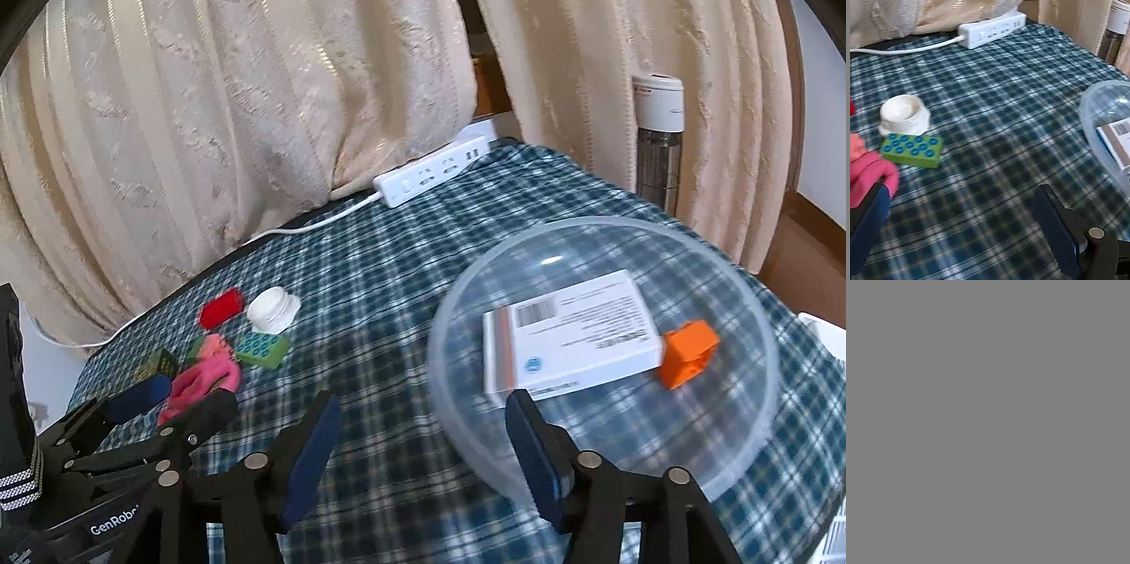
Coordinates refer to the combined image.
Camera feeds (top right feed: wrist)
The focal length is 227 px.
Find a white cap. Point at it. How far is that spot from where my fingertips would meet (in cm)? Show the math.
Where the fingertips would meet: pixel (960, 184), depth ≈ 13.1 cm
White cap: pixel (904, 120), depth ≈ 24.5 cm
Ahead = object depth − fingertip depth = 24.5 − 13.1 = 11.4 cm
Right of the fingertips ≈ -6.1 cm
Down from the fingertips ≈ -4.1 cm
Total distance = √(ahead² + right² + down²) = √(11.4² + (-6.1)² + (-4.1)²) = 13.6 cm
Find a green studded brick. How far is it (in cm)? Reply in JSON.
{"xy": [912, 151], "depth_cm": 22.0}
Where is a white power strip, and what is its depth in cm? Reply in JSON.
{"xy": [990, 34], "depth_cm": 42.9}
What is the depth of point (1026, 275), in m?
0.145
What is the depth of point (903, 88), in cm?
32.2
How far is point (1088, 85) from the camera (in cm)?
32.6
